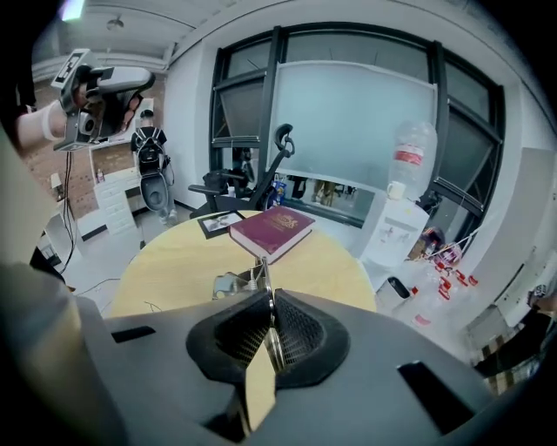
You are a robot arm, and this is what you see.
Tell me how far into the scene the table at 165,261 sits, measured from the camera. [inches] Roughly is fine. Looking through the camera, the table at 165,261 is about 10 inches away.
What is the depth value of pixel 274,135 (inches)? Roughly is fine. In this image, the depth of pixel 274,135 is roughly 29 inches.
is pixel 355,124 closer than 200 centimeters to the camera yep
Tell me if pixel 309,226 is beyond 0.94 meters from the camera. nope
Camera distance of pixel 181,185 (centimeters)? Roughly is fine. Pixel 181,185 is at a depth of 181 centimeters.
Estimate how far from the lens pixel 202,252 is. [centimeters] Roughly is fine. In camera coordinates, pixel 202,252 has a depth of 30 centimeters.
